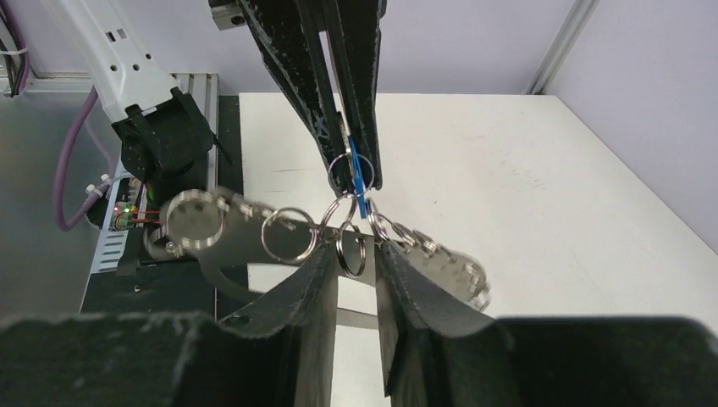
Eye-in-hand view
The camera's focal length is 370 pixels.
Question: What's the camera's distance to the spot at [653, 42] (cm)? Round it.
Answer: About 63 cm.

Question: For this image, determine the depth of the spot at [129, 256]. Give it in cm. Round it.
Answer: That's 41 cm.

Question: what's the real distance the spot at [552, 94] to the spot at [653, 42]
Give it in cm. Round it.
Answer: 23 cm or so.

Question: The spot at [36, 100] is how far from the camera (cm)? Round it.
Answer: Roughly 56 cm from the viewpoint.

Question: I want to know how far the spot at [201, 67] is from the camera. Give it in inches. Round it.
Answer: 26 in from the camera.

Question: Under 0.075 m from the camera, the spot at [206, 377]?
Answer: yes

